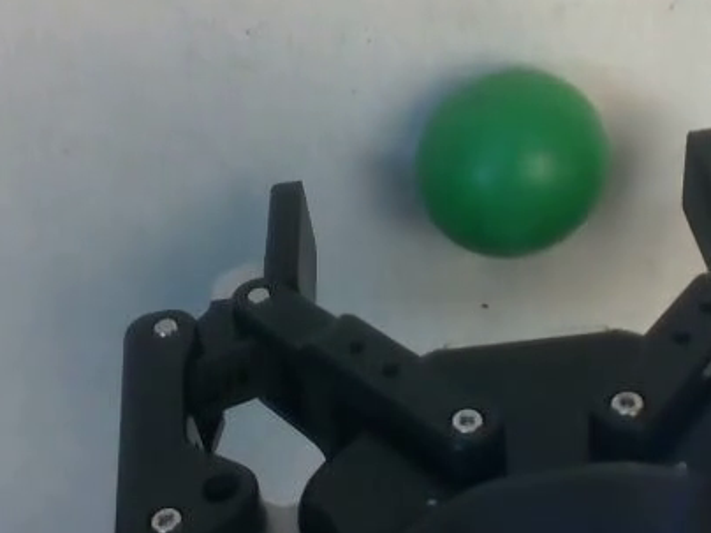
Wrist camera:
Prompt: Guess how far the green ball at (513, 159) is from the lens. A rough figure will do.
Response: Approx. 23 cm.

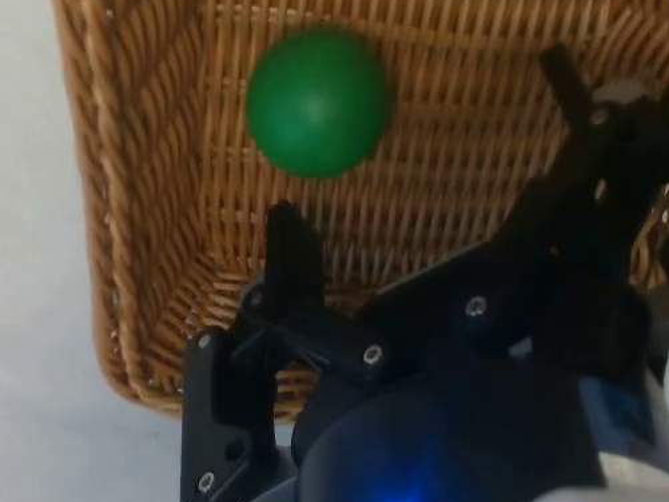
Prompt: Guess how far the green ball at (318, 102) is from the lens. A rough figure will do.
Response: Approx. 24 cm.

